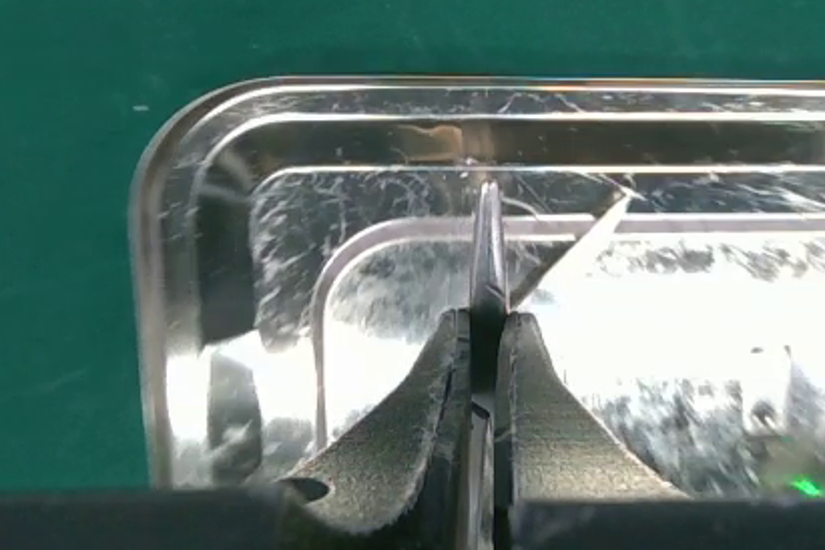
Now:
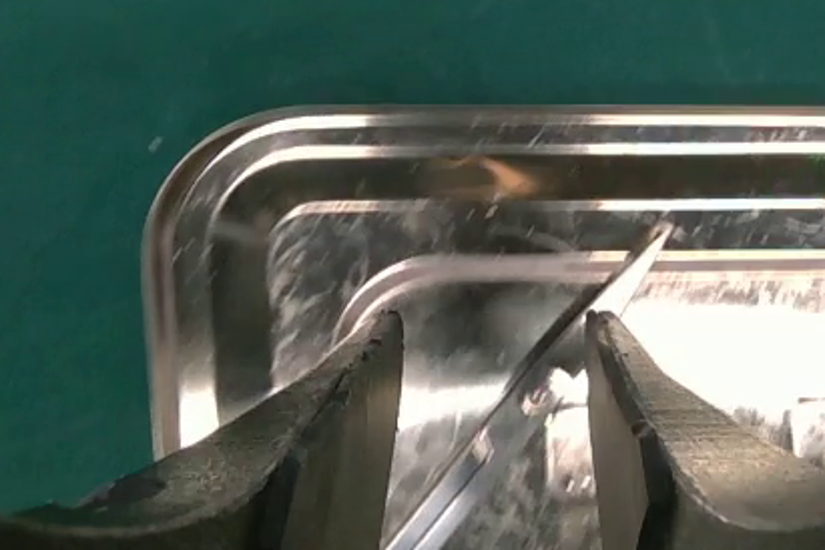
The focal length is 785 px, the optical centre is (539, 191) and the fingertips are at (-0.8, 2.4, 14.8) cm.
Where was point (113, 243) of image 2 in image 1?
[101, 204]
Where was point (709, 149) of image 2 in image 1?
[669, 118]
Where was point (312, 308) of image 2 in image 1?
[292, 266]
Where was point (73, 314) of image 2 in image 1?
[63, 272]
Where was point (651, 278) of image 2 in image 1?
[614, 238]
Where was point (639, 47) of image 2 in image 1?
[602, 23]
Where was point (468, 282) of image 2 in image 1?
[442, 242]
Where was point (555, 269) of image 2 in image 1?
[524, 231]
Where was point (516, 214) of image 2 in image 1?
[487, 178]
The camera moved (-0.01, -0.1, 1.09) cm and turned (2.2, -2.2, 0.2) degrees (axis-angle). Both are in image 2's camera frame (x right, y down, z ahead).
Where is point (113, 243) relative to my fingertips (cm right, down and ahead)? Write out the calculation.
In image 1: (101, 204)
Lens distortion: small
Without the rotation = (101, 204) rotated by (-2.2, 2.2, -0.2) degrees = (139, 235)
Parallax in x = 139 − 113 = 26 px
Pixels from centre = 139 − 539 = -400 px
Depth = (focal length × move right − pixels from centre × move ahead) / parallax = (785 × (-0.01) − (-400) × 1.09) / 26 = (-7.85 − (-436)) / 26 = 428.15 / 26 = 16.5 cm
Right of the camera = (x − centre x) × depth / focal length = (113 − 539) × 16.5 / 785 = -9.0 cm
Down from the camera = (y − centre y) × depth / focal length = (243 − 191) × 16.5 / 785 = 1.1 cm
From the fingertips = (right, down, depth) − fingertips = (-9.0, 1.1, 16.5) − (-0.8, 2.4, 14.8) = (-8.2, -1.3, 1.7) cm
Between the fingers? no
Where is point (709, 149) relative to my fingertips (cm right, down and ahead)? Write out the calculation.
In image 1: (669, 118)
Lens distortion: small
Without the rotation = (669, 118) rotated by (-2.2, 2.2, -0.2) degrees = (700, 147)
Parallax in x = 700 − 709 = -9 px, too small to triangulate
Estimated depth ≈ 17.8 cm
Right of the camera = (x − centre x) × depth / focal length = (709 − 539) × 17.8 / 785 = 3.9 cm
Down from the camera = (y − centre y) × depth / focal length = (149 − 191) × 17.8 / 785 = -1.0 cm
From the fingertips = (right, down, depth) − fingertips = (3.9, -1.0, 17.8) − (-0.8, 2.4, 14.8) = (4.7, -3.4, 3.0) cm
Between the fingers? no
